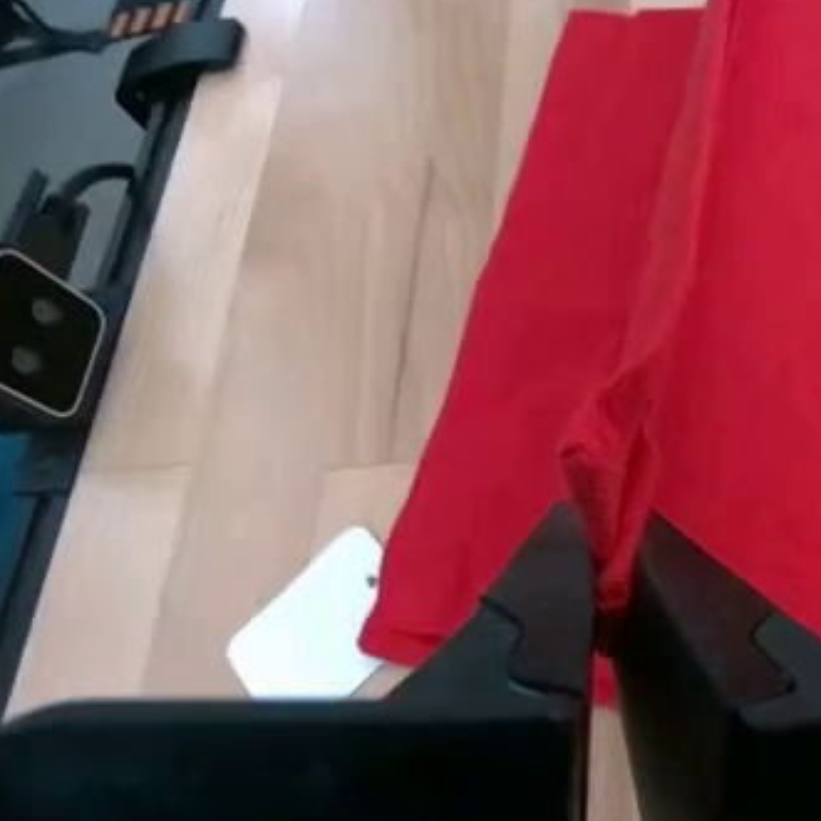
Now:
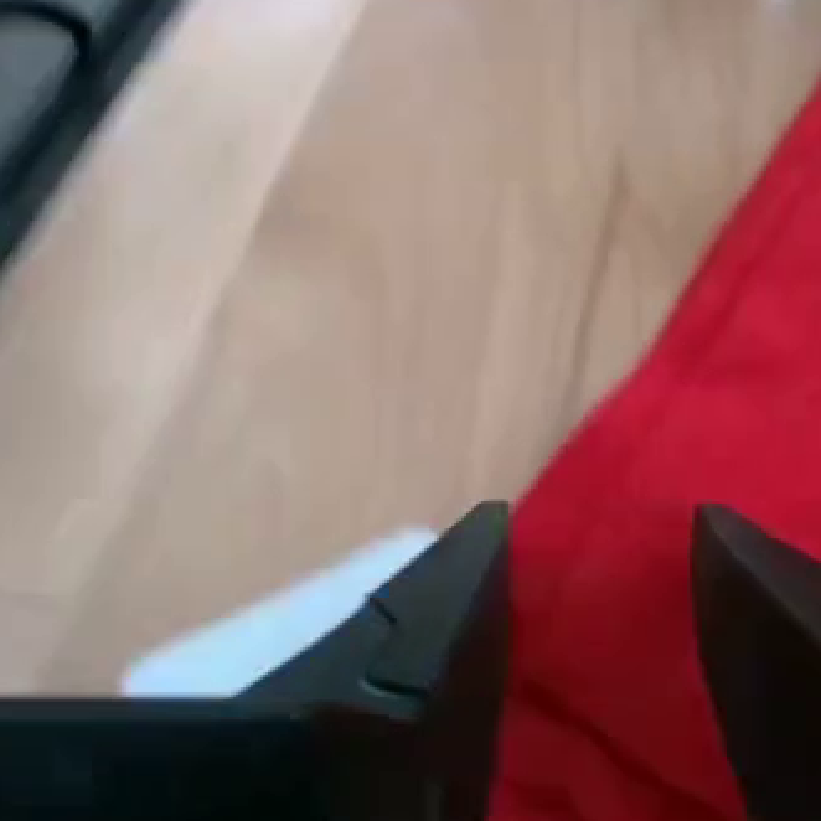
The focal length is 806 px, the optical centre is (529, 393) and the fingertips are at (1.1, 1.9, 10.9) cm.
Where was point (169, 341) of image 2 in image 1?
[211, 330]
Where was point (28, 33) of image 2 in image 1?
[103, 188]
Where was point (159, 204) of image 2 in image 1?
[192, 259]
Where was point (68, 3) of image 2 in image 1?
[119, 163]
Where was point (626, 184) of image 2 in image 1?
[433, 173]
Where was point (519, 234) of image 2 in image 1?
[377, 222]
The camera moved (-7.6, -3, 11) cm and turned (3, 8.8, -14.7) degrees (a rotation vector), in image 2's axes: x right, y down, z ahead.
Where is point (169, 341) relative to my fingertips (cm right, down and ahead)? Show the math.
Same point in image 1: (211, 330)
Lens distortion: small
Without the rotation = (211, 330) rotated by (-3, -8.8, 14.7) degrees = (85, 268)
Disparity in x = 85 - 169 = -84 px
Pixels from centre = 85 - 529 = -444 px
Depth = (focal length * move right - pixels from centre * move ahead) / disparity = (806 * (-7.6) - (-444) * 11) / (-84) = (-6125.6 - (-4884)) / (-84) = -1241.6 / (-84) = 14.8 cm
Right of the camera = (x - centre x) * depth / focal length = (169 - 529) * 14.8 / 806 = -6.6 cm
Down from the camera = (y - centre y) * depth / focal length = (341 - 393) * 14.8 / 806 = -1.0 cm
Offset = (right, down, depth) - fingertips = (-6.6, -1.0, 14.8) - (1.1, 1.9, 10.9) = (-7.7, -2.9, 3.9) cm
Would closing now pinch that exact spot? no
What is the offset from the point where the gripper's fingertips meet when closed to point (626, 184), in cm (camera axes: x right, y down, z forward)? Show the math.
Same point in image 1: (433, 173)
Lens distortion: small
Without the rotation = (433, 173) rotated by (-3, -8.8, 14.7) degrees = (363, 179)
Disparity in x = 363 - 626 = -263 px
Pixels from centre = 363 - 529 = -166 px
Depth = (focal length * move right - pixels from centre * move ahead) / disparity = (806 * (-7.6) - (-166) * 11) / (-263) = (-6125.6 - (-1826)) / (-263) = -4299.6 / (-263) = 16.3 cm
Right of the camera = (x - centre x) * depth / focal length = (626 - 529) * 16.3 / 806 = 2.0 cm
Down from the camera = (y - centre y) * depth / focal length = (184 - 393) * 16.3 / 806 = -4.2 cm
Offset = (right, down, depth) - fingertips = (2.0, -4.2, 16.3) - (1.1, 1.9, 10.9) = (0.9, -6.1, 5.4) cm
Would closing now pinch that exact spot? no
